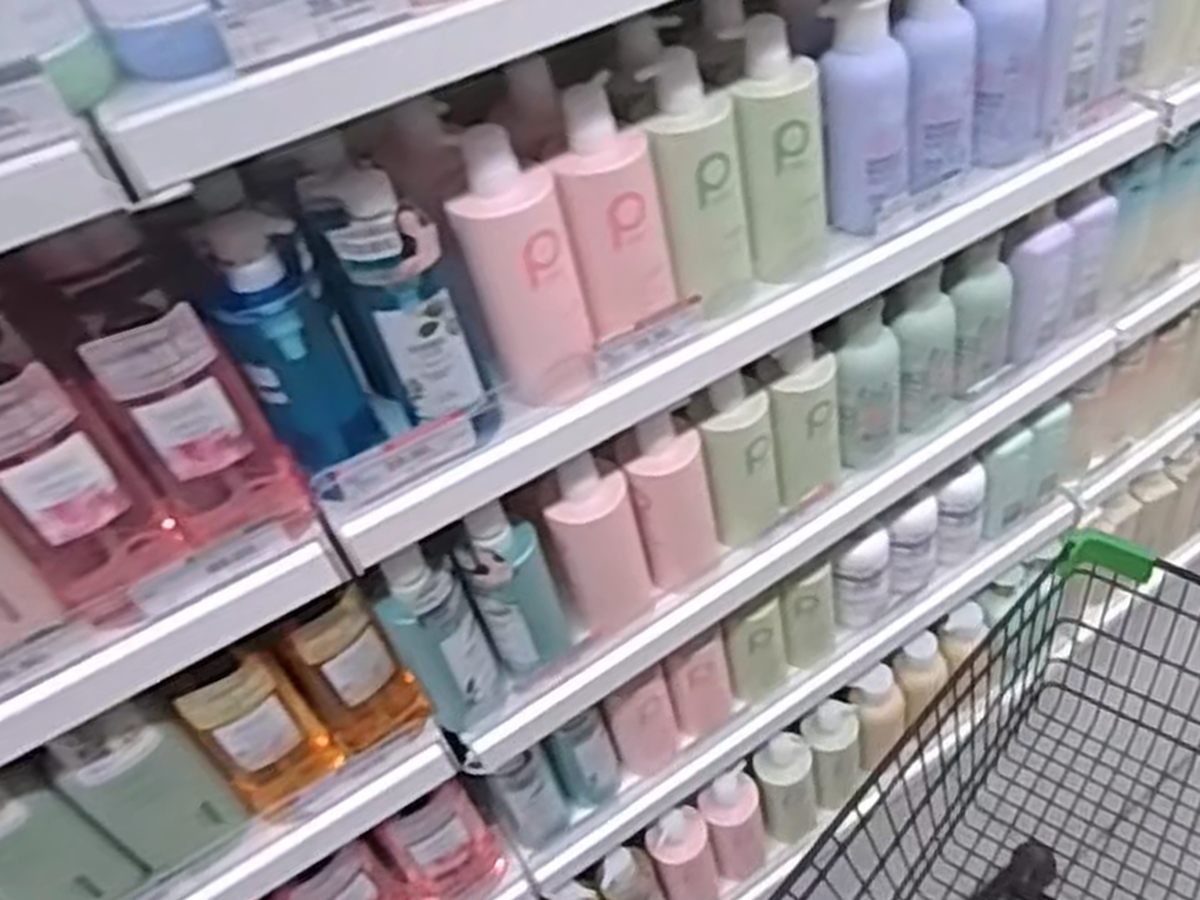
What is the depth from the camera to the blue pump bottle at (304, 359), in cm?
72.8
